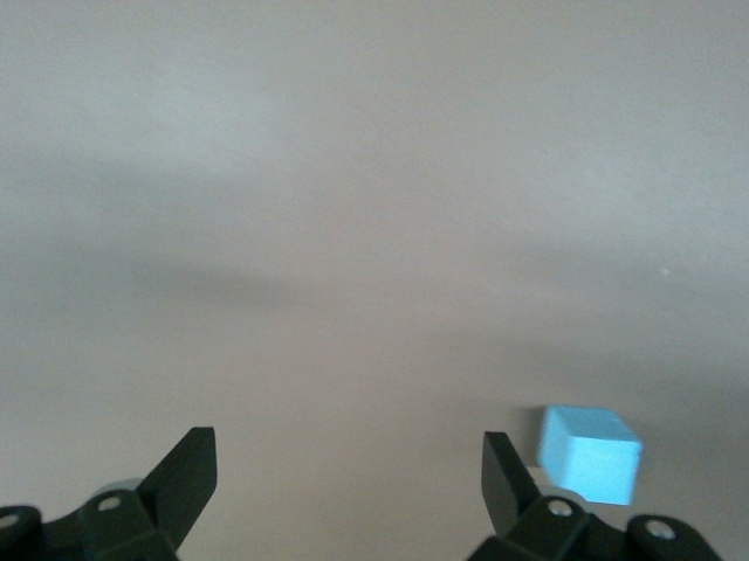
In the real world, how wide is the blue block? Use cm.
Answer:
8.7
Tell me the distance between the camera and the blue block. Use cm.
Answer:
37.2
